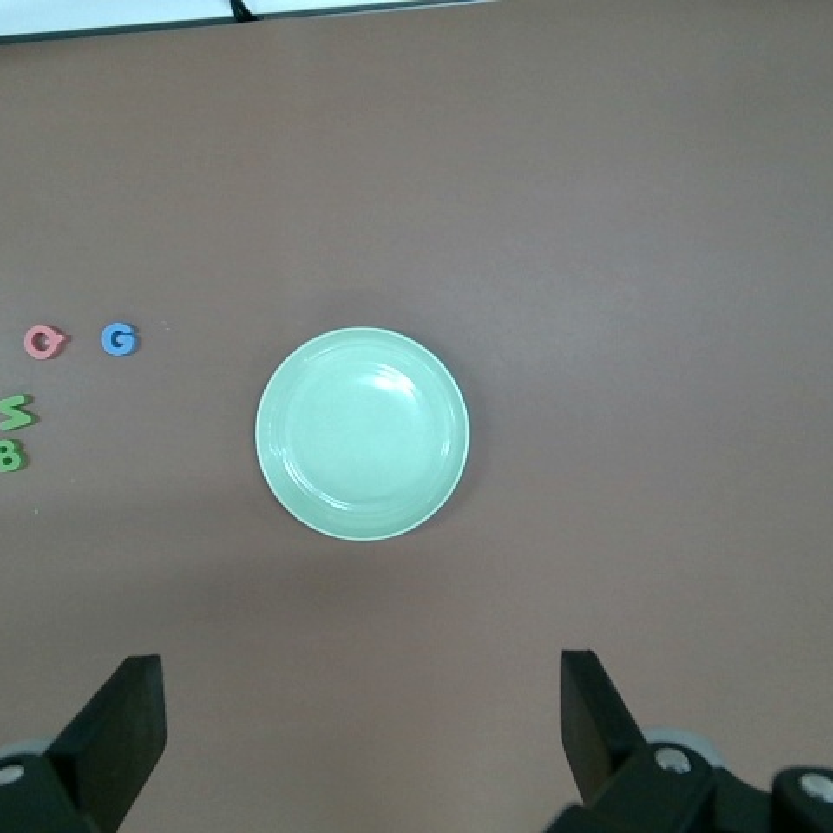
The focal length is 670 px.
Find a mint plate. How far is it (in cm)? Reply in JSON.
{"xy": [361, 432], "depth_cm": 63.9}
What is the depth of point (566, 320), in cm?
63.5
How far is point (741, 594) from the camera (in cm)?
64.0
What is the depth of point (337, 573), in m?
0.65
